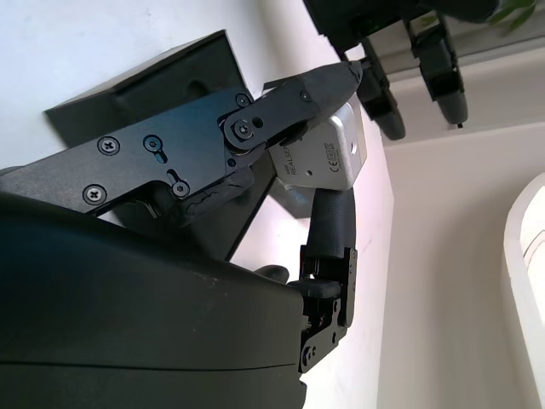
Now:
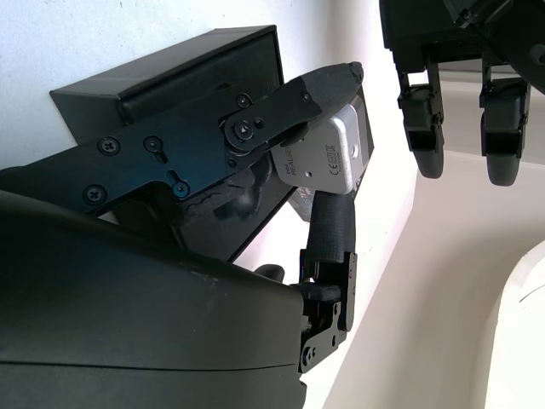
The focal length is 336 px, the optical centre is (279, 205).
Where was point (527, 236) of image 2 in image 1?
[507, 194]
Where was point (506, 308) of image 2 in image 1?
[512, 262]
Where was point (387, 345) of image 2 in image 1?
[415, 336]
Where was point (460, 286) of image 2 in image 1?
[464, 258]
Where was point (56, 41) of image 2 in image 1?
[40, 68]
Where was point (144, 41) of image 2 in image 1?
[114, 63]
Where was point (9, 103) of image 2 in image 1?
[10, 125]
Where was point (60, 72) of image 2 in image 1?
[49, 94]
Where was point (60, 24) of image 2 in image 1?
[40, 53]
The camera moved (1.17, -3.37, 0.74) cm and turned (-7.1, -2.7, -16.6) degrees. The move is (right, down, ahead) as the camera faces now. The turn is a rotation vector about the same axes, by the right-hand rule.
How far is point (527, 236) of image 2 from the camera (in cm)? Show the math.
Same point in image 1: (507, 194)
Lens distortion: small
Without the rotation = (507, 194) rotated by (7.1, 2.7, 16.6) degrees = (530, 222)
Parallax in y = 222 - 236 = -14 px
Pixels from centre = 222 - 205 = 17 px
Depth = (focal length * move down - pixels from centre * move ahead) / parallax = (336 * (-3.37) - 17 * 0.74) / (-14) = (-1132.32 - 12.58) / (-14) = -1144.9 / (-14) = 81.8 cm
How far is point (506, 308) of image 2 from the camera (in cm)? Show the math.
Same point in image 1: (512, 262)
Lens distortion: small
Without the rotation = (512, 262) rotated by (7.1, 2.7, 16.6) degrees = (509, 288)
Parallax in y = 288 - 308 = -20 px
Pixels from centre = 288 - 205 = 83 px
Depth = (focal length * move down - pixels from centre * move ahead) / parallax = (336 * (-3.37) - 83 * 0.74) / (-20) = (-1132.32 - 61.42) / (-20) = -1193.74 / (-20) = 59.7 cm
